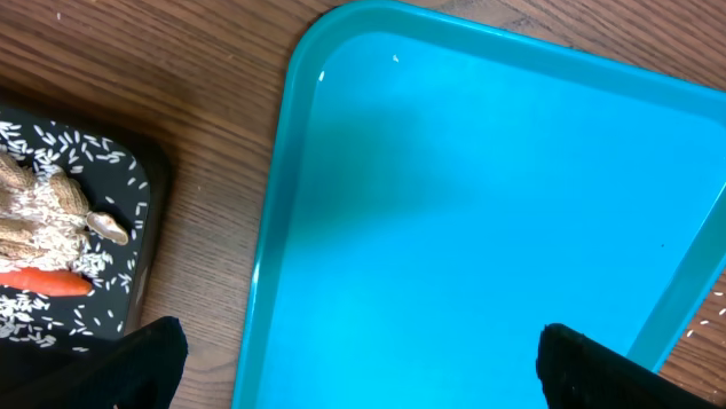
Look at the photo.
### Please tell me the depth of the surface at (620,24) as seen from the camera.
Around 208 mm.

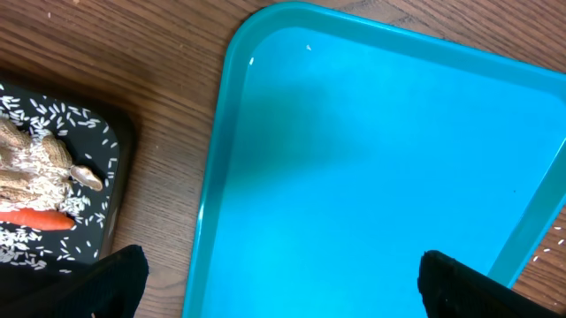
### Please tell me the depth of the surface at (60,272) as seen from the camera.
Around 258 mm.

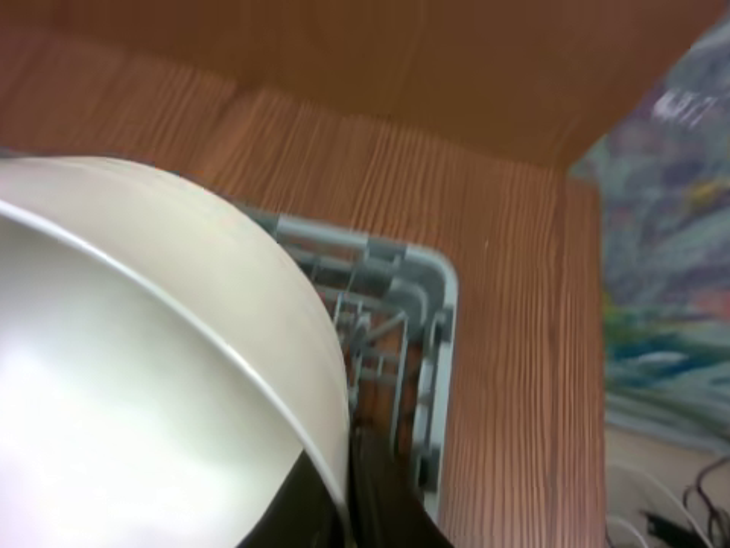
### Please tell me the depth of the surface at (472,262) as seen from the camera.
Around 488 mm.

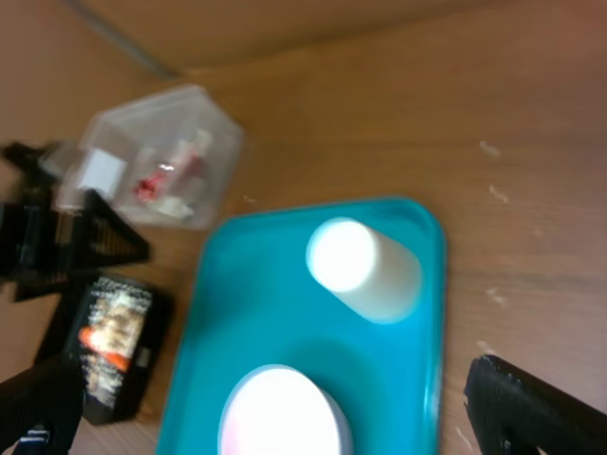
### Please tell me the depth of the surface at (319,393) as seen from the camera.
Around 332 mm.

